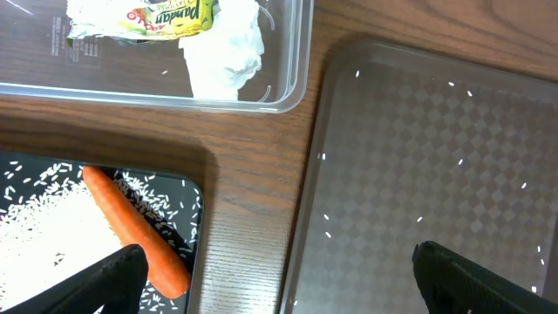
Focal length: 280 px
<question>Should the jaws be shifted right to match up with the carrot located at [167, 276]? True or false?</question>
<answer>False.</answer>
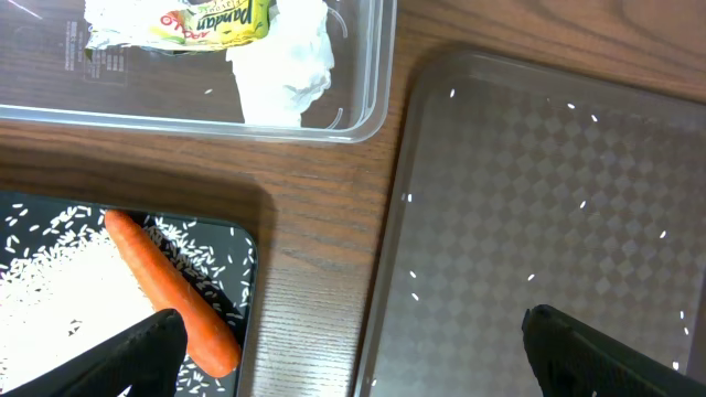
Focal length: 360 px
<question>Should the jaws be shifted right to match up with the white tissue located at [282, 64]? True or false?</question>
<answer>False.</answer>
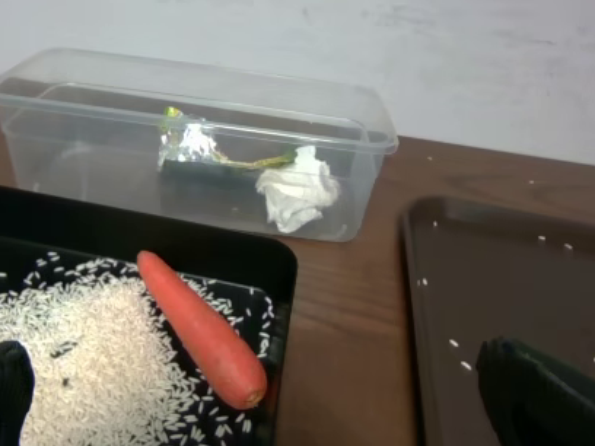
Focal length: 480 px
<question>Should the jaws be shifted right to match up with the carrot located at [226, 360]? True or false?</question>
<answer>False.</answer>
